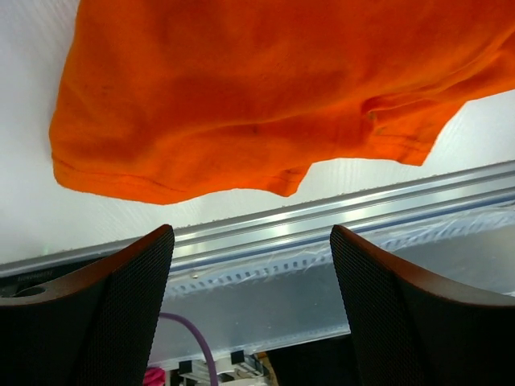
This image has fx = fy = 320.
Question: am i left of the orange t-shirt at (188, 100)
Options: Yes | No
Answer: No

Question: What distance along the pointing axis separates the jaws from the orange t-shirt?
Options: 0.046 meters | 0.006 meters | 0.023 meters | 0.011 meters
Answer: 0.046 meters

